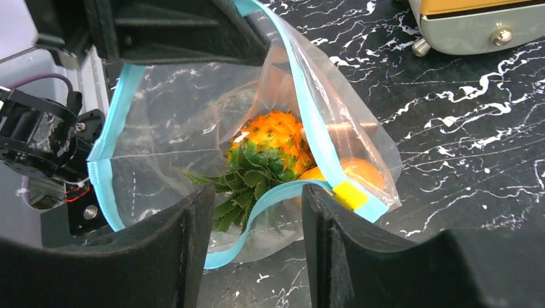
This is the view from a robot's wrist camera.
**Looking at this photo, is the point at [487, 5] or the yellow slider seen at [350, 194] farther from where the picture was taken?**
The point at [487, 5].

**Camera distance of the point at [436, 114]?**
15.8 inches.

**depth from camera for the point at [37, 23]**
4.6 inches.

